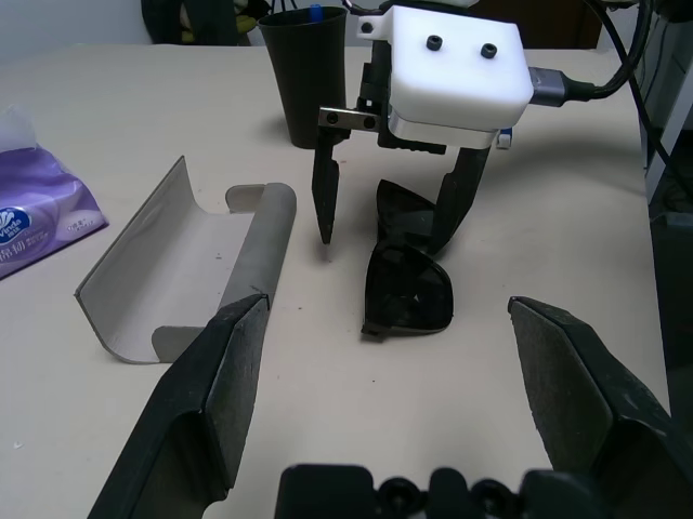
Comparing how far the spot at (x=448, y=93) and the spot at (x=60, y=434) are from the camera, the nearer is the spot at (x=448, y=93).
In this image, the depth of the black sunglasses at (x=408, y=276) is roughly 245 millimeters.
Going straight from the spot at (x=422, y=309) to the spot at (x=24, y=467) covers 204 millimeters.
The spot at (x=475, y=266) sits 269 millimeters from the camera.
